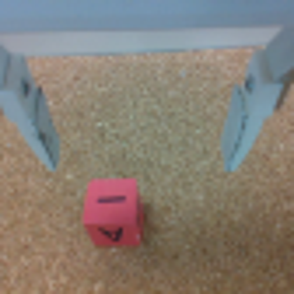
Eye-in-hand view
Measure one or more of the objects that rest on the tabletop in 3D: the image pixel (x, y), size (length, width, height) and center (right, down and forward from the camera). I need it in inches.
red cube: [113, 211], [1.4, 1.4, 1.4], [-0.9, 1.9, 10.2] in

